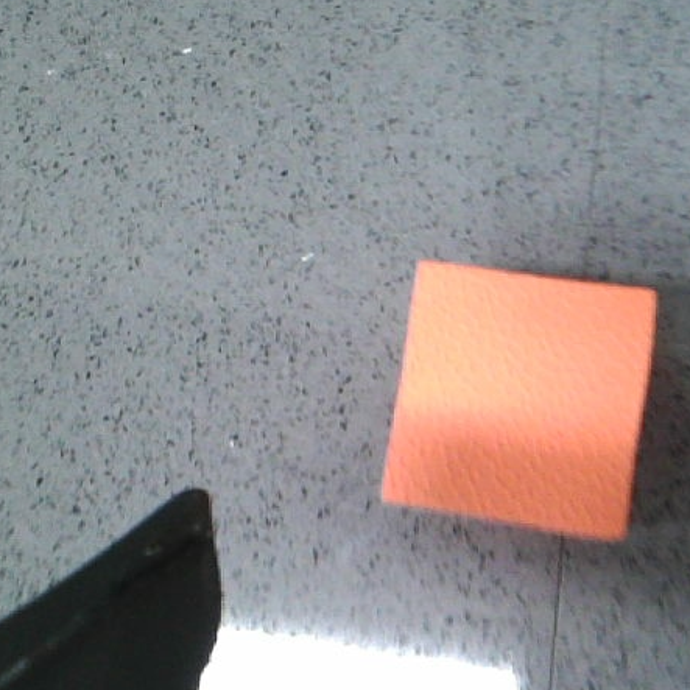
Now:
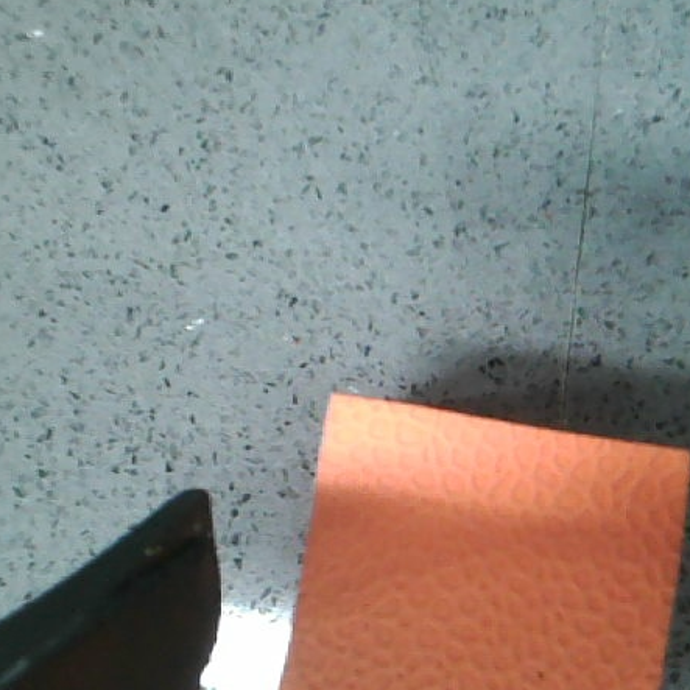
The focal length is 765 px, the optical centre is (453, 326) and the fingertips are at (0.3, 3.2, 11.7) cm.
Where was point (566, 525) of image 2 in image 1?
[574, 339]
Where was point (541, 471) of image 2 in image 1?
[557, 306]
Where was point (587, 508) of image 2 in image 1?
[588, 328]
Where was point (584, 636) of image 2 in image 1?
[587, 406]
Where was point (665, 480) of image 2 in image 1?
[640, 310]
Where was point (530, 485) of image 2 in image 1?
[550, 314]
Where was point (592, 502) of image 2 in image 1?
[591, 324]
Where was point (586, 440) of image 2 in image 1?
[587, 286]
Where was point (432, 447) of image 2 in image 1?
[485, 294]
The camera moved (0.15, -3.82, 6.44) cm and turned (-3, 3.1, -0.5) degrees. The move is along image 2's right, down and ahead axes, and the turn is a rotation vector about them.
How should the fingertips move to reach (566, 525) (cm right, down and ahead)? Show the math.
In image 1: (574, 339)
Lens distortion: small
With the camera's turn undone = (574, 339) rotated by (3, -3.1, 0.5) degrees = (532, 300)
Parallax in y = 300 − 525 = -225 px
Pixels from centre = 300 − 326 = -26 px
Depth = (focal length × move down − pixels from centre × move ahead) ÷ parallax = (765 × (-3.82) − (-26) × 6.44) ÷ (-225) = (-2922.3 − (-167.44)) ÷ (-225) = -2754.86 ÷ (-225) = 12.2 cm
Right of the camera = (x − centre x) × depth ÷ focal length = (566 − 453) × 12.2 ÷ 765 = 1.8 cm
Down from the camera = (y − centre y) × depth ÷ focal length = (525 − 326) × 12.2 ÷ 765 = 3.2 cm
Offset = (right, down, depth) − fingertips = (1.8, 3.2, 12.2) − (0.3, 3.2, 11.7) = (1.5, 0.0, 0.5) cm
If I closed now, would that point be between the fingertips? maybe
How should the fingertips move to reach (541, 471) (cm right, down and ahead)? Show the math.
In image 1: (557, 306)
Lens distortion: small
With the camera's turn undone = (557, 306) rotated by (3, -3.1, 0.5) degrees = (516, 267)
Parallax in y = 267 − 471 = -204 px
Pixels from centre = 267 − 326 = -59 px
Depth = (focal length × move down − pixels from centre × move ahead) ÷ parallax = (765 × (-3.82) − (-59) × 6.44) ÷ (-204) = (-2922.3 − (-379.96)) ÷ (-204) = -2542.34 ÷ (-204) = 12.5 cm
Right of the camera = (x − centre x) × depth ÷ focal length = (541 − 453) × 12.5 ÷ 765 = 1.4 cm
Down from the camera = (y − centre y) × depth ÷ focal length = (471 − 326) × 12.5 ÷ 765 = 2.4 cm
Offset = (right, down, depth) − fingertips = (1.4, 2.4, 12.5) − (0.3, 3.2, 11.7) = (1.1, -0.8, 0.8) cm
If I closed now, would that point be between the fingertips? maybe
